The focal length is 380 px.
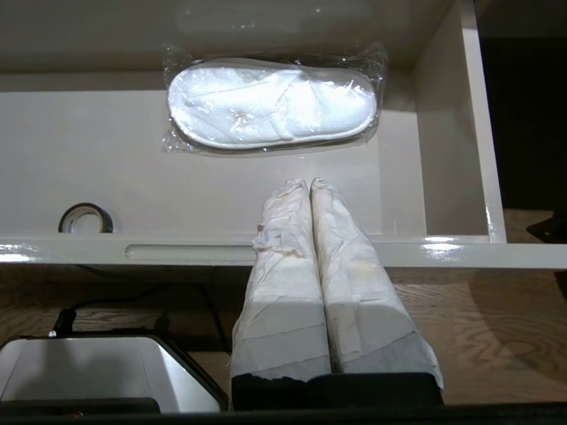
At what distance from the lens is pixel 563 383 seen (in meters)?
0.823

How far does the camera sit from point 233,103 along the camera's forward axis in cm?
50.1

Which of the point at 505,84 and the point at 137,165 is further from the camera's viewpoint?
the point at 505,84

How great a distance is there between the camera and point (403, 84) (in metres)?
0.545

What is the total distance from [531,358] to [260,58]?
0.832 metres

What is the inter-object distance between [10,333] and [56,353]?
38.8 cm

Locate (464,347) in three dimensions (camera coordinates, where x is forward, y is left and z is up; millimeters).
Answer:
(829, -391, -292)

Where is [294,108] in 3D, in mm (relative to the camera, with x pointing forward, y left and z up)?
(500, -15, 136)

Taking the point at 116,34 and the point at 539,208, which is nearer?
the point at 116,34

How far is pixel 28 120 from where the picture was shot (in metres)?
0.531

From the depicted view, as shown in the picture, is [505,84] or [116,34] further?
[505,84]

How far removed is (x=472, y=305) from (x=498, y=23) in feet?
1.870

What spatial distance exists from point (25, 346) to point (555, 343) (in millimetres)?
1031

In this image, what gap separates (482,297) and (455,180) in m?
0.552

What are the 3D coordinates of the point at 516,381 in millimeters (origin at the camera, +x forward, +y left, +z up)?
(819, -497, -361)

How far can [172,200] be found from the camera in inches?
19.86

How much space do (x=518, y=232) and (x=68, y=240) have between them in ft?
3.051

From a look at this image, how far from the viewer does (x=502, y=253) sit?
11.11 inches

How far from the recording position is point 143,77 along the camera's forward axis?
547 mm

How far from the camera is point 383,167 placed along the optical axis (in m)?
0.518

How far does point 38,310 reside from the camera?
861 mm
